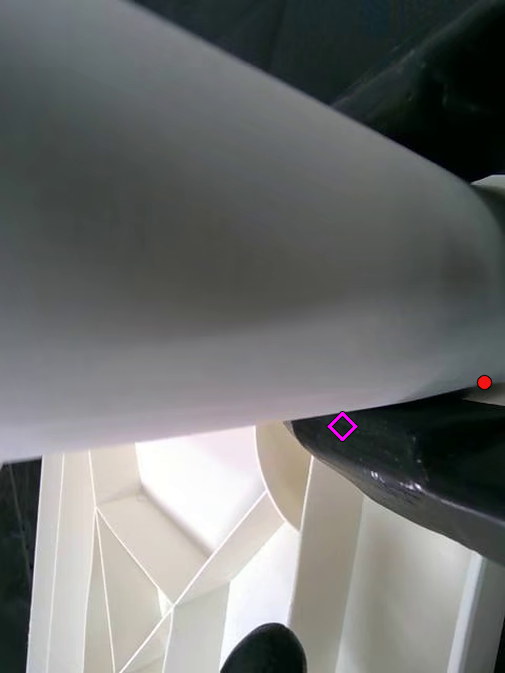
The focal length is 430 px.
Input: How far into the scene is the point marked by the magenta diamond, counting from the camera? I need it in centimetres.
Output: 6.2 cm
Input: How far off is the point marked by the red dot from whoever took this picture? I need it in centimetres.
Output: 6.4 cm
